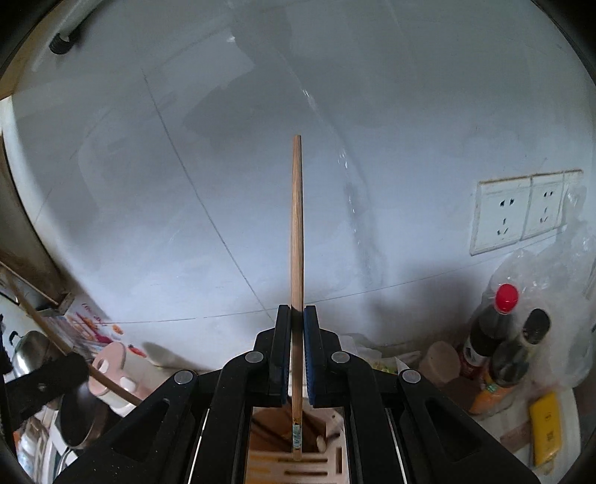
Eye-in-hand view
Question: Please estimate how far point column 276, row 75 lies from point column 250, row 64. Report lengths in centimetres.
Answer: About 2.4 cm

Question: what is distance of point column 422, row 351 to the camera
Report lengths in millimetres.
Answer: About 319 mm

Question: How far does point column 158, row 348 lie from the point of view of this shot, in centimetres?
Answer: About 41.3 cm

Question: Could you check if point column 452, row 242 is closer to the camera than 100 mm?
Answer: No

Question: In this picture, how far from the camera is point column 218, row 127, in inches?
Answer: About 6.4 in

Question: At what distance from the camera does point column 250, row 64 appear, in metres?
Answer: About 0.130 m

